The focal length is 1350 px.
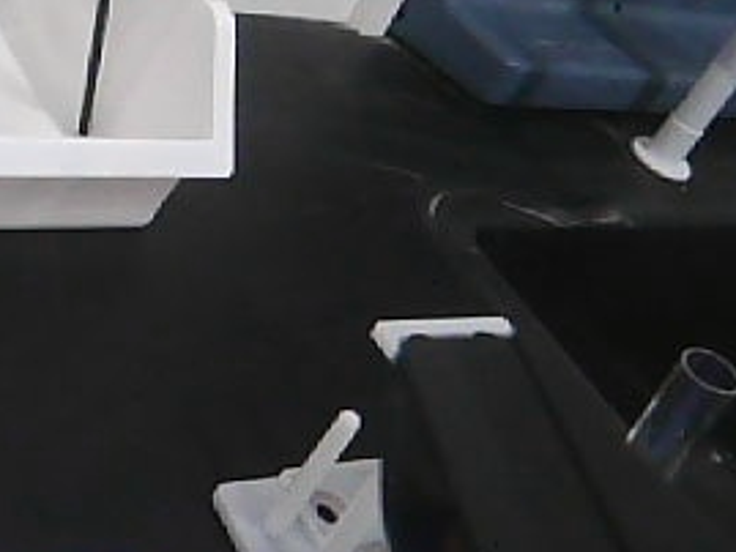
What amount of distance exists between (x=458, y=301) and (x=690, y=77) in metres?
0.369

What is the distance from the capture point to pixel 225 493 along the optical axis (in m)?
0.555

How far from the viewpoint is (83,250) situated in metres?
0.630

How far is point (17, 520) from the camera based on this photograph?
1.630ft

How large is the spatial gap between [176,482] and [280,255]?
18.2 centimetres

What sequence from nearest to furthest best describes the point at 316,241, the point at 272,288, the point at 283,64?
1. the point at 272,288
2. the point at 316,241
3. the point at 283,64

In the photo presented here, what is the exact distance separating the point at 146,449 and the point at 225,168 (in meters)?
0.142

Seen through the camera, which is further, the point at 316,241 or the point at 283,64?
the point at 283,64

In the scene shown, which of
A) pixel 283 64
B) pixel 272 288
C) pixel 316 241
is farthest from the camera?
pixel 283 64

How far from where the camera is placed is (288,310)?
0.674 meters

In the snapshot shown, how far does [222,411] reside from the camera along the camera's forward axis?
59.7 cm

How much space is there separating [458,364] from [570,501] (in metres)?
0.017

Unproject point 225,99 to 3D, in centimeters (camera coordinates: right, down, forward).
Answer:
(-6.5, -8.1, 62.8)

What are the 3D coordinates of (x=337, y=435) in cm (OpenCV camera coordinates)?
(-1.2, 5.9, 52.0)

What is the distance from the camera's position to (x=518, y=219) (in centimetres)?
85.9

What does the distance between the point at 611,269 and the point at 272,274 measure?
0.879 feet

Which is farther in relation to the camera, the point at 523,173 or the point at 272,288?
the point at 523,173

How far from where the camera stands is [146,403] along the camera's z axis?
57.6cm

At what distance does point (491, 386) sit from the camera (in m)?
0.110

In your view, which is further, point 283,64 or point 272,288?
point 283,64

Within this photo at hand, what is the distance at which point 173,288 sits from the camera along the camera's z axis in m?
0.643

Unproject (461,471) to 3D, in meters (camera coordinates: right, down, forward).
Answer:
(0.006, 0.013, 0.099)

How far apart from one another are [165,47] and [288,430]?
19.1cm
